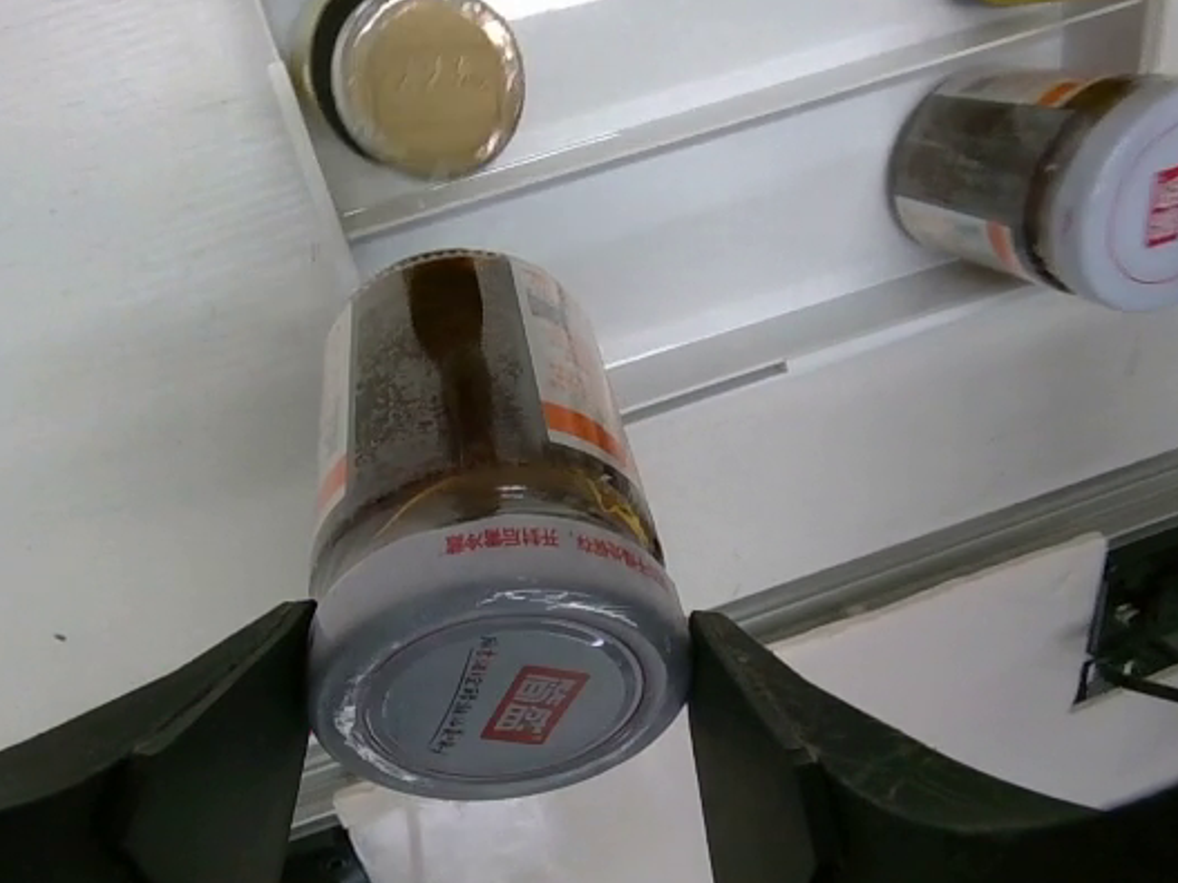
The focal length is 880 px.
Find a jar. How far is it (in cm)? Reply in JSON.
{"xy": [501, 631], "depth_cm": 12.3}
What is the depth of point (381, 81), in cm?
12.9
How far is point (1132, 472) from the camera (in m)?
0.437
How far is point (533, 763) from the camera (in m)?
0.149
